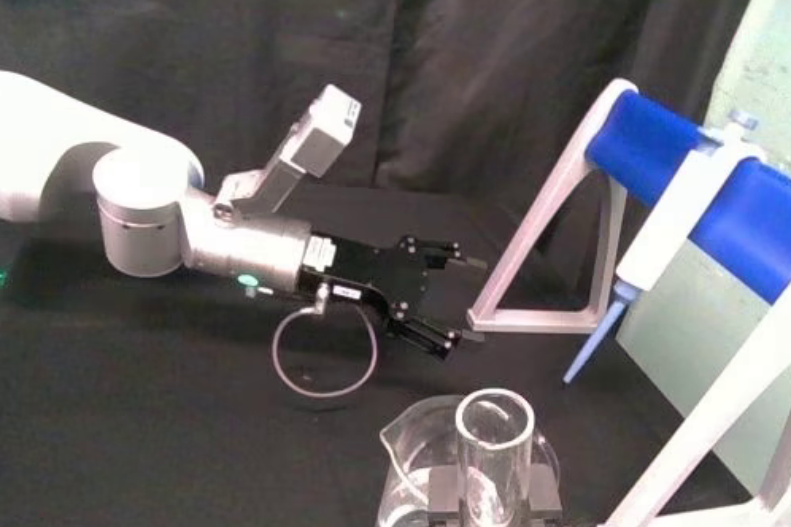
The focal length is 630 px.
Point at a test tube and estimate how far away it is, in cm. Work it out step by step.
Pixel: (493, 416)
Endpoints: (461, 500), (526, 500)
Size in the image = 526 − 461 = 65 px
True size ≈ 1.5 cm
Distance from the camera = focal length × true size / size in the image = 630 × 1.5 / 65 = 14.5 cm
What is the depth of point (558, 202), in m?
0.61
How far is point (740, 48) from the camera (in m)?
0.90
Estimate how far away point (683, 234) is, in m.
0.44
